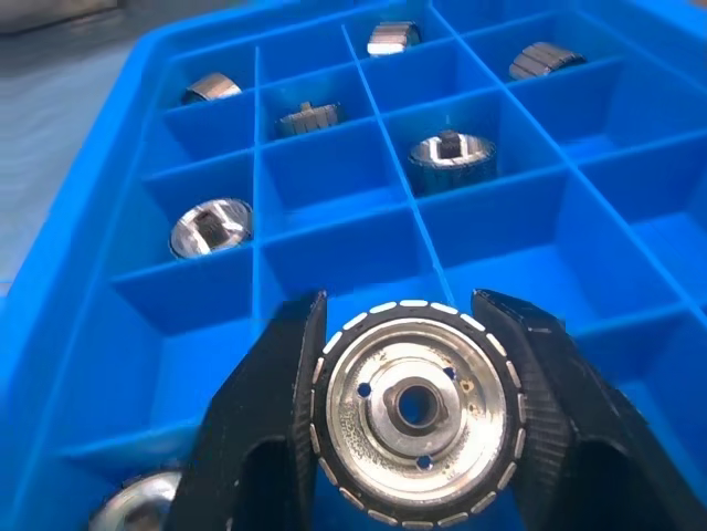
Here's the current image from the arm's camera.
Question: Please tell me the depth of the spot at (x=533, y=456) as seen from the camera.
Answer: 0.073 metres.

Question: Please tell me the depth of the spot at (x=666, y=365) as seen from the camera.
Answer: 0.106 metres.

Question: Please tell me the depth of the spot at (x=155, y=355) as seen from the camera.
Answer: 0.153 metres.

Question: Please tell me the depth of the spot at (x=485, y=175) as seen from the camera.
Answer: 0.164 metres.

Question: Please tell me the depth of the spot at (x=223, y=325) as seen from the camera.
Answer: 0.163 metres.

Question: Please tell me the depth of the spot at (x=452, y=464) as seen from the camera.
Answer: 0.075 metres.

